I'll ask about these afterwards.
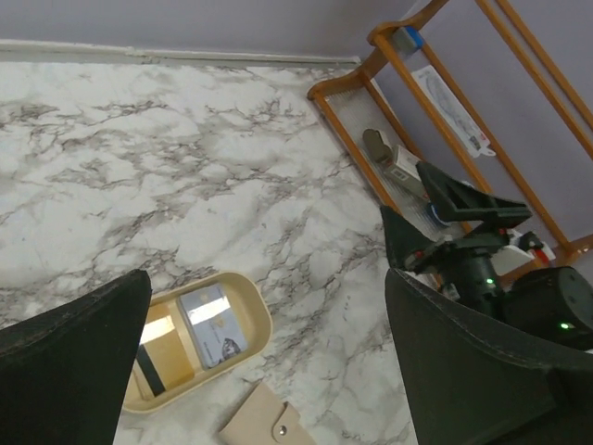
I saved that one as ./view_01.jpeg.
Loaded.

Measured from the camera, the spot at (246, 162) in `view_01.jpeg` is 0.606 meters away.
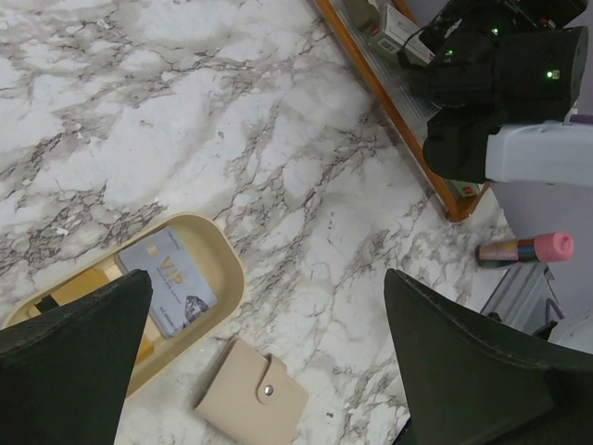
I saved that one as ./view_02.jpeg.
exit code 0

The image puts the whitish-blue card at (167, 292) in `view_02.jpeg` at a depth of 0.353 meters.
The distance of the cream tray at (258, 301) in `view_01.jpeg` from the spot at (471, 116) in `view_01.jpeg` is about 0.526 meters.
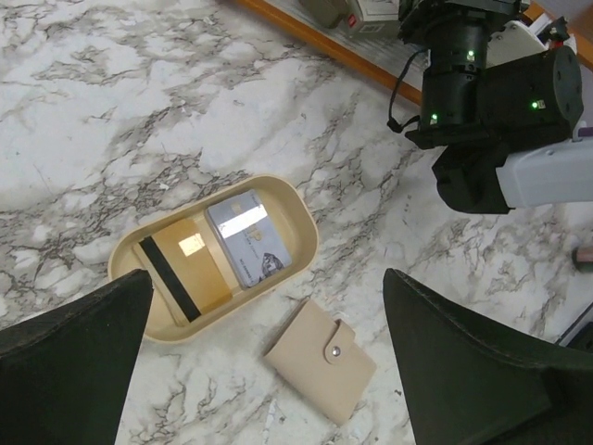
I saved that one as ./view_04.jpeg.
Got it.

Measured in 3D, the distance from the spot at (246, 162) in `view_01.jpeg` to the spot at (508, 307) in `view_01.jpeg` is 0.394 meters.
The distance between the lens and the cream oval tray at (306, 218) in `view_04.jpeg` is 0.410 meters.
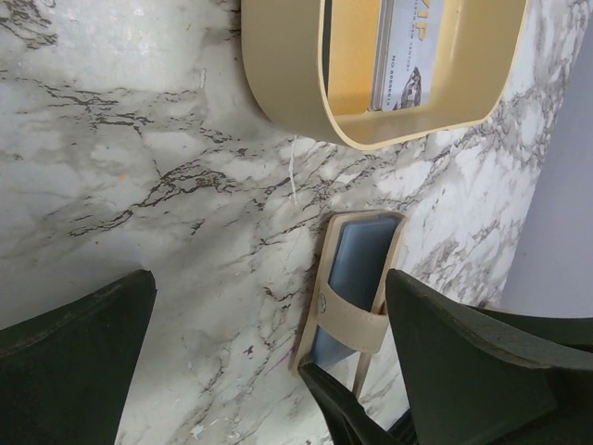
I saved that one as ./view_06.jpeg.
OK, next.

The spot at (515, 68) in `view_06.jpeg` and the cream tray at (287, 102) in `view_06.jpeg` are 0.348 meters apart.
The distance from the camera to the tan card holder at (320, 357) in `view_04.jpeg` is 0.391 meters.
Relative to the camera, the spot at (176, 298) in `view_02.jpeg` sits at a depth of 0.356 meters.
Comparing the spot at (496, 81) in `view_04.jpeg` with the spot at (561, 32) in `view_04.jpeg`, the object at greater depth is the spot at (561, 32) in `view_04.jpeg`.
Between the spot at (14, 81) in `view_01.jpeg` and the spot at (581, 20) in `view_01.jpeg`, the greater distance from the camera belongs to the spot at (581, 20) in `view_01.jpeg`.
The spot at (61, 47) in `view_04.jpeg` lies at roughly 0.377 meters from the camera.
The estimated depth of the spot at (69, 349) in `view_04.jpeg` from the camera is 0.088 meters.
